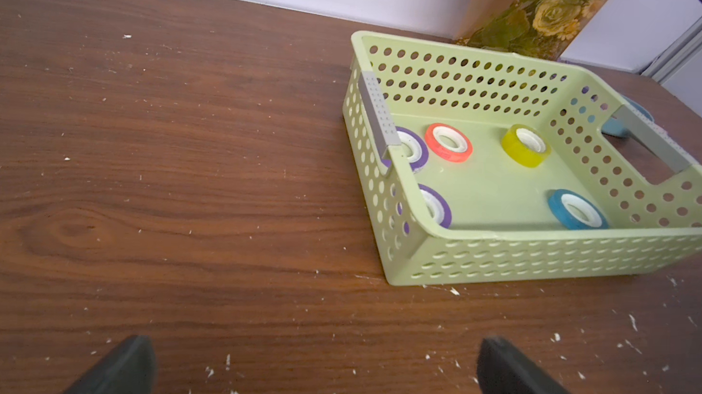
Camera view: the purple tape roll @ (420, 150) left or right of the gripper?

right

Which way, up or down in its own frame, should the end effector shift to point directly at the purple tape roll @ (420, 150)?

down

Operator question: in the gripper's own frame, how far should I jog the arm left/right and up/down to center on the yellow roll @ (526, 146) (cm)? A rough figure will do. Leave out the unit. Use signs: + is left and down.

-24, 7

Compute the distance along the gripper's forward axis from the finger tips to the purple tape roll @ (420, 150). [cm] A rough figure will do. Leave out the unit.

24

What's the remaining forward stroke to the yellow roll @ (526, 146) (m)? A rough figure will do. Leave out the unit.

0.27

